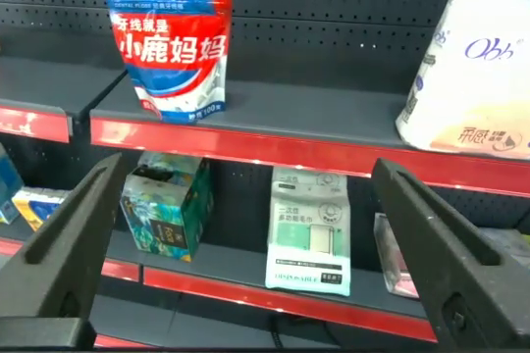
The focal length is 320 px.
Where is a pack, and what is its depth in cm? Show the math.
Pixel: (172, 32)
Edge pixels: (124, 61), (226, 61)
Apparent span = 226 − 124 = 102 px
Actual span ≈ 12.3 cm
Depth = focal length × actual span / apparent span = 320 × 12.3 / 102 = 38.6 cm
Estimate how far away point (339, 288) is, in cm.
63.4
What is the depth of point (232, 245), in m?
0.72
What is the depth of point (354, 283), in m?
0.67
